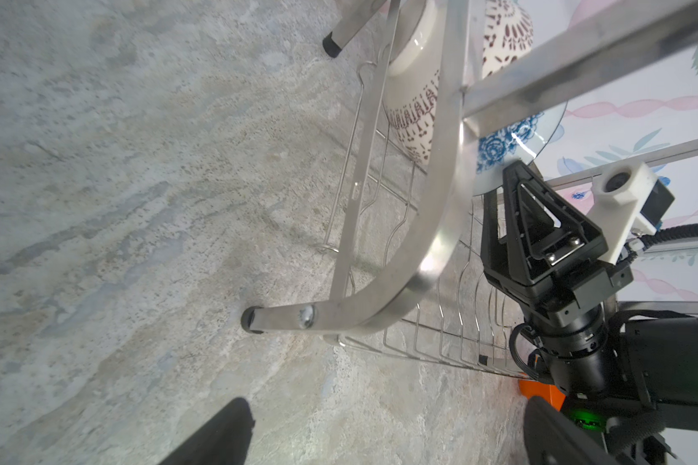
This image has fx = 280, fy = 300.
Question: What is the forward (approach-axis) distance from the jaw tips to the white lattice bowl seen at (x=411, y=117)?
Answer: Roughly 13.9 centimeters ahead of the tips.

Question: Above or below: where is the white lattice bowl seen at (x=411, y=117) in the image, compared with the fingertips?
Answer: The white lattice bowl seen at (x=411, y=117) appears above the fingertips in the image.

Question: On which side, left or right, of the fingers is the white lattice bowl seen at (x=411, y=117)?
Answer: Right, no doubt.

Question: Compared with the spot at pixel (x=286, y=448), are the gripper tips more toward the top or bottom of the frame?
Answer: The gripper tips are closer to the top edge than the spot at pixel (x=286, y=448).

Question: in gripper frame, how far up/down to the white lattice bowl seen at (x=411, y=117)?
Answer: Move the gripper 7.6 centimeters up.

